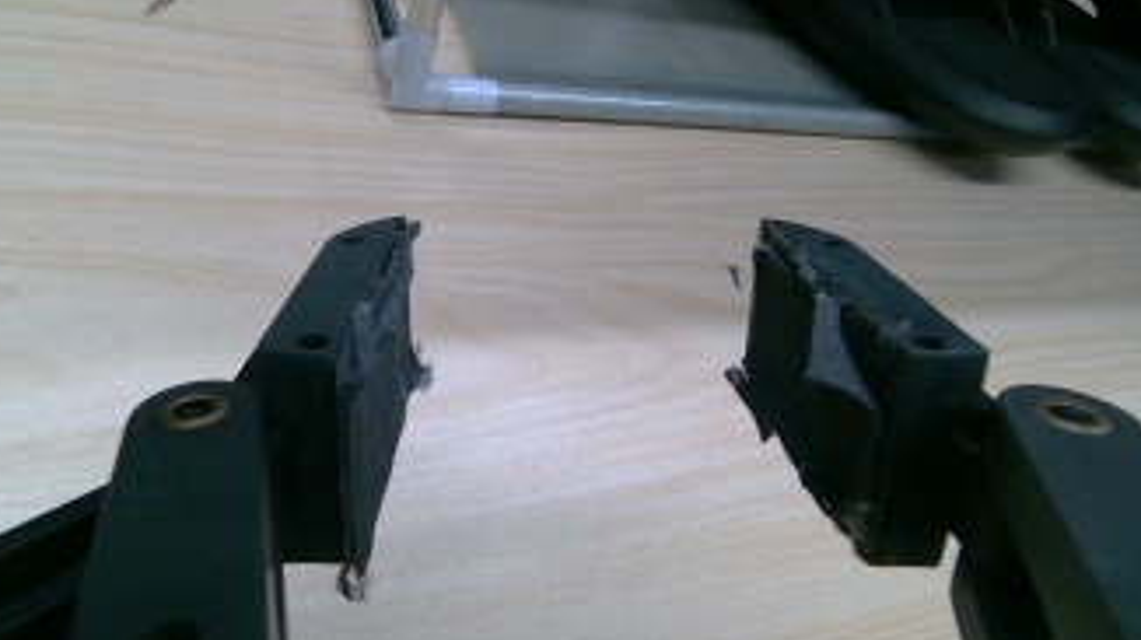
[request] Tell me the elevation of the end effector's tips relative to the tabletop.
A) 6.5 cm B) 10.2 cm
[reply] A
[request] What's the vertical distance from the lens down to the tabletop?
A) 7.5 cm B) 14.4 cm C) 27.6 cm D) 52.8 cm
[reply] B
